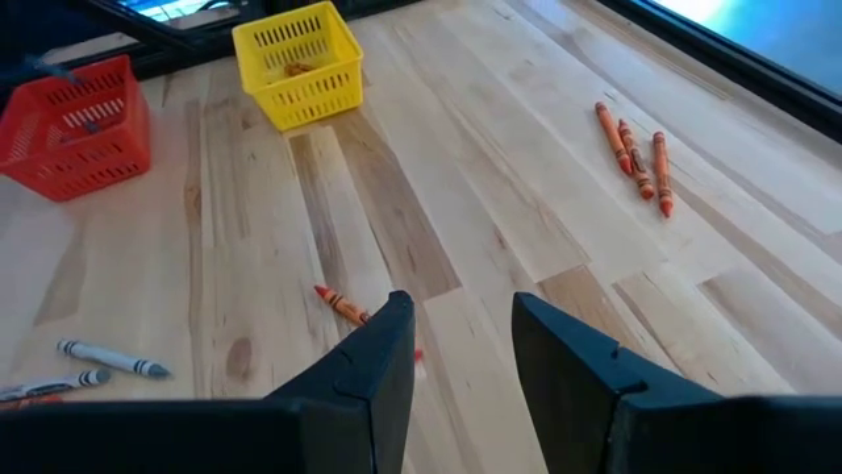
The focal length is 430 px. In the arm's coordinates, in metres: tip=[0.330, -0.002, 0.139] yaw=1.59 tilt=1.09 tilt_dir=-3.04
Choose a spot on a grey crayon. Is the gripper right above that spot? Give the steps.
Grey crayon: at (76, 349)
Where the gripper would land: (491, 463)
Offset right in the image ≈ -0.274 m
Offset up in the image ≈ 0.073 m
Image right, in the arm's axes = (cos(yaw), sin(yaw)) = (cos(1.59), sin(1.59)) = (-0.019, 1.000)
Image up, in the arm's axes = (-sin(yaw), cos(yaw)) = (-1.000, -0.019)
Move = offset right × image right + offset up × image up = -0.274 × (-0.019, 1.000) + 0.073 × (-1.000, -0.019) = (-0.068, -0.275) m
Goal = tip + move = (0.330, -0.002) + (-0.068, -0.275) = (0.262, -0.277) m
Length of the move = √((-0.068)² + (-0.275)²) = 0.283 m
Lined up (within 0.02 m)? 0.283 ≥ 0.02, so no
